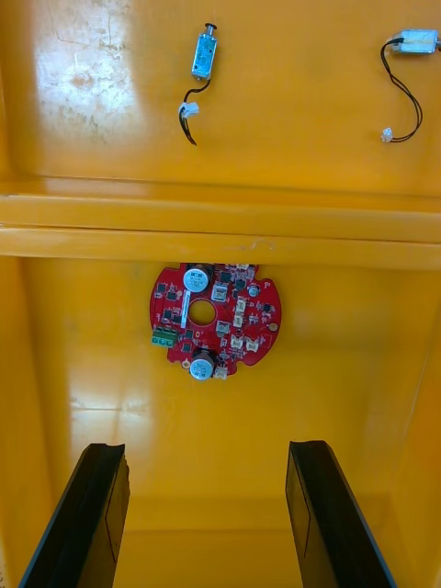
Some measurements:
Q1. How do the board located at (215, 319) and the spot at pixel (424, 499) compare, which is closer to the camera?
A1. the board located at (215, 319)

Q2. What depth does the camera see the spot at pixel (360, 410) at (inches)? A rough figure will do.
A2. 11 inches

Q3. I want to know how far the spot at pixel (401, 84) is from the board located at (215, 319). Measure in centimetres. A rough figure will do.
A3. 19 centimetres

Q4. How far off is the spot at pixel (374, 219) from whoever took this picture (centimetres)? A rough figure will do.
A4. 18 centimetres

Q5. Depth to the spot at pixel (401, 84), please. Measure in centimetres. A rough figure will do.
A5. 22 centimetres

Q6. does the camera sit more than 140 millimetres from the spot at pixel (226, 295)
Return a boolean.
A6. true

